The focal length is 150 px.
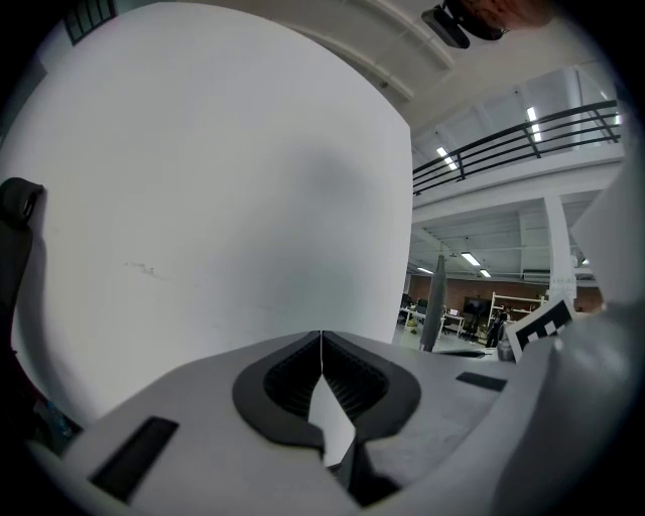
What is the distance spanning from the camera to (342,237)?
1.365 ft

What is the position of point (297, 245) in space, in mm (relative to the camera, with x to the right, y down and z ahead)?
(-56, -30, 365)

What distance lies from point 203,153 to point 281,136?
0.20m

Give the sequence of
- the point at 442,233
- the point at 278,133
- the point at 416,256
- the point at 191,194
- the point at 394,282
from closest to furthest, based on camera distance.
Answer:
1. the point at 191,194
2. the point at 278,133
3. the point at 394,282
4. the point at 442,233
5. the point at 416,256

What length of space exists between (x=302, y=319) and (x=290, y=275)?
0.12 m

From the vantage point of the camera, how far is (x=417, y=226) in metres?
2.45

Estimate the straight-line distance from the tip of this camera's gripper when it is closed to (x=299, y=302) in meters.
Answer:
0.27

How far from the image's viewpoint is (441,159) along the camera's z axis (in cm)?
213.9

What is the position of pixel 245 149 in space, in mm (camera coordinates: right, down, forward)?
(-183, -264, 301)

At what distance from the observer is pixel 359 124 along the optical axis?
0.45m

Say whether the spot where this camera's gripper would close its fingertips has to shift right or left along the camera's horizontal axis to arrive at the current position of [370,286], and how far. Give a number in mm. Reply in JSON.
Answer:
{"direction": "right", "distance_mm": 147}

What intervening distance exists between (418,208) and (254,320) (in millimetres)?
2927

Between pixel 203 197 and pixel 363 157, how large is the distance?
0.48 metres

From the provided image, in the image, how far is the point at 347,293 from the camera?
1.392ft

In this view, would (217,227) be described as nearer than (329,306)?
Yes

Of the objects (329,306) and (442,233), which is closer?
(329,306)

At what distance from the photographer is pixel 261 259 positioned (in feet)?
1.08

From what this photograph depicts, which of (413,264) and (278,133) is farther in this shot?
(413,264)

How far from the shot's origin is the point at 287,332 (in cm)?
35.4

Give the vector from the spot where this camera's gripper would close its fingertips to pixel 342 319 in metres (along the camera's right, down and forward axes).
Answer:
(0.053, 0.126, 0.308)

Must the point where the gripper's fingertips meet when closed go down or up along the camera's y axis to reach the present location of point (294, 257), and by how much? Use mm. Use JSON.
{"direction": "up", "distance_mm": 54}

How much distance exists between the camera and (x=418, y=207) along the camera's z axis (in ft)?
7.62

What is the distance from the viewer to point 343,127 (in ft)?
1.36

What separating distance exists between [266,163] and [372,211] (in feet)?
1.11

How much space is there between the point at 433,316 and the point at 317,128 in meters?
0.54

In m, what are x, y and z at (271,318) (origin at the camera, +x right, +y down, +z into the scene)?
(-0.117, 0.146, 0.339)

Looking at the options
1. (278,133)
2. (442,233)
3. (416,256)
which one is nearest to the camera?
(278,133)
